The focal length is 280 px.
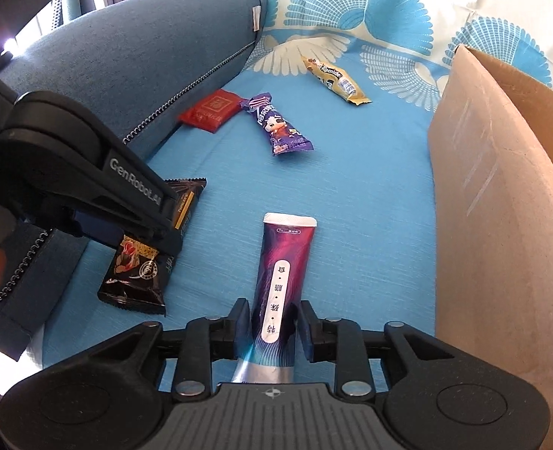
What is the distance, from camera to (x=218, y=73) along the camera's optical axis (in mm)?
368

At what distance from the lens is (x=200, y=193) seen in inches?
8.91

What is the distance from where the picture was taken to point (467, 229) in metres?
0.155

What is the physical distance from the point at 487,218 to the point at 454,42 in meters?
0.428

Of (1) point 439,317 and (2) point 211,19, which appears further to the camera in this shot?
(2) point 211,19

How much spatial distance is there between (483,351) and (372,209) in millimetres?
149

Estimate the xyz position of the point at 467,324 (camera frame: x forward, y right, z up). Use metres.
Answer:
(0.124, 0.107, -0.054)

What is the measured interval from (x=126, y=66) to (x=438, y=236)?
316 mm

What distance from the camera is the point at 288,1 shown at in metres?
0.386

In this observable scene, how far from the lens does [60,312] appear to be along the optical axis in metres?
0.166

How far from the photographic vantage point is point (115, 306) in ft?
0.556

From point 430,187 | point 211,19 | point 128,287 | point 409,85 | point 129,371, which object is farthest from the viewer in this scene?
point 409,85

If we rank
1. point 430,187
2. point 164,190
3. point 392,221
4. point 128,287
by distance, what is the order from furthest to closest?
1. point 430,187
2. point 392,221
3. point 128,287
4. point 164,190

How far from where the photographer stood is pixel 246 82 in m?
0.368

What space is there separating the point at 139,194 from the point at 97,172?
0.022m

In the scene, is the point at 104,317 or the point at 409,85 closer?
the point at 104,317

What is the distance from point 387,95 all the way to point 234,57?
24.6 cm

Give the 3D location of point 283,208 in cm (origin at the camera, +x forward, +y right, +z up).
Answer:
(22.7, 0.5, 1.3)

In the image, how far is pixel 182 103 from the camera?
0.311m

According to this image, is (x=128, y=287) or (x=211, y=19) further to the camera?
(x=211, y=19)

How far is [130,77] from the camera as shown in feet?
0.702

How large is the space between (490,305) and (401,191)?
0.153m

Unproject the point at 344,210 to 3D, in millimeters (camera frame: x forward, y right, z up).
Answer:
(226, 56, 12)
